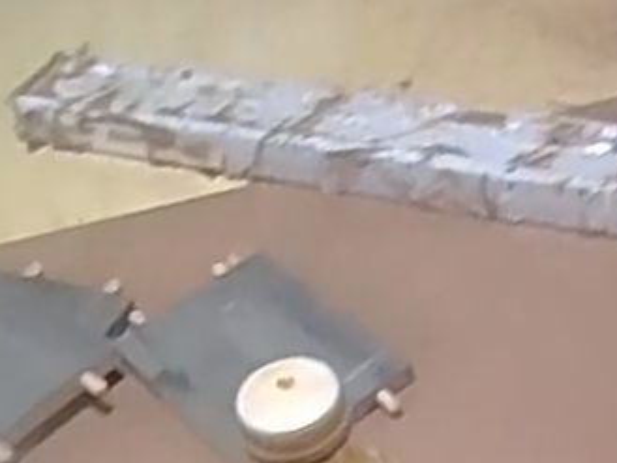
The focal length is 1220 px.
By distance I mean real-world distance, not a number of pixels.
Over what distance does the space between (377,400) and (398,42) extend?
448 millimetres

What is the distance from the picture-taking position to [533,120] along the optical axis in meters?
0.867

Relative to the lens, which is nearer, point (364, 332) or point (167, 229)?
point (364, 332)

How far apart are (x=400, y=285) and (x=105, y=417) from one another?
200 mm

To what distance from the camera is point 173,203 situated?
92.4 centimetres

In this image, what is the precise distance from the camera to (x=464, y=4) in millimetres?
1088

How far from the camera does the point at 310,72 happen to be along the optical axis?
1078mm

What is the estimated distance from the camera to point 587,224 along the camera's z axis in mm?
809

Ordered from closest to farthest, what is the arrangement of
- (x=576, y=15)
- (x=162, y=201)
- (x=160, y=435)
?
(x=160, y=435), (x=162, y=201), (x=576, y=15)

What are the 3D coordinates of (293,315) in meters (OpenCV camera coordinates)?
(-0.009, 0.053, 0.780)

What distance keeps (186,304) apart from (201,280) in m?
0.029

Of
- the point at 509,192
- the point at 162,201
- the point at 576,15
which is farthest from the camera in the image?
the point at 576,15

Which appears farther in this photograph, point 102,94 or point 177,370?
point 102,94

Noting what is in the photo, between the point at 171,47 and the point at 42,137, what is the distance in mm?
189

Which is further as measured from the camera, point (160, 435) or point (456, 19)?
point (456, 19)

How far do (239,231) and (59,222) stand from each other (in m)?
0.148

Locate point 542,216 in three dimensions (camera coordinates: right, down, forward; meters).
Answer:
(0.159, -0.010, 0.821)

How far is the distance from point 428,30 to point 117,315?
0.422 m

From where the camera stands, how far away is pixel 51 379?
0.755 meters

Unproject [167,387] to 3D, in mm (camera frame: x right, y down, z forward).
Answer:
(-83, 93, 747)

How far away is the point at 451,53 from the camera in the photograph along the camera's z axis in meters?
1.041

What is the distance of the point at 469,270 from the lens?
2.623 feet

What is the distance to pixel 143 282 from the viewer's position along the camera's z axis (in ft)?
2.756
